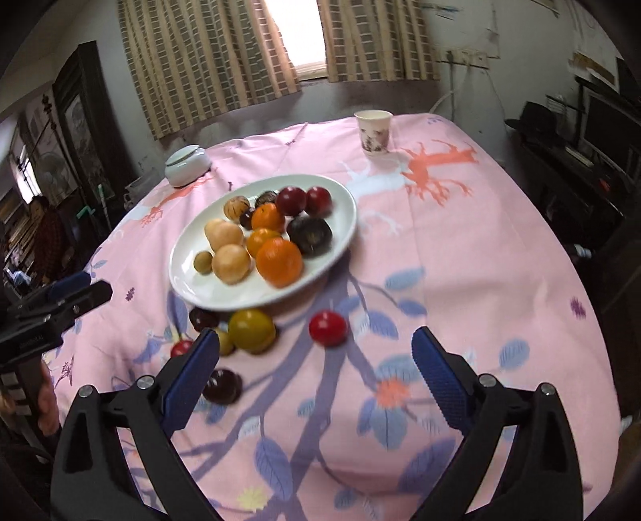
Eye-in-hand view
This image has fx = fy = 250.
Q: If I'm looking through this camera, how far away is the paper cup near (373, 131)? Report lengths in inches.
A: 16.2 in
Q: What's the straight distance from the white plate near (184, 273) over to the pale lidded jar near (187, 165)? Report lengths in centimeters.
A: 41.4 cm
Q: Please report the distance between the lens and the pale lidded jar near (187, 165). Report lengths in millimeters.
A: 555 mm
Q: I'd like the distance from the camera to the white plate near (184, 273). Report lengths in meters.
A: 0.291 m
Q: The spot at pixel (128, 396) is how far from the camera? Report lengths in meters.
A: 0.053 m
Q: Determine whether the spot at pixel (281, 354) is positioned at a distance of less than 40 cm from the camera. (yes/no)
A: yes
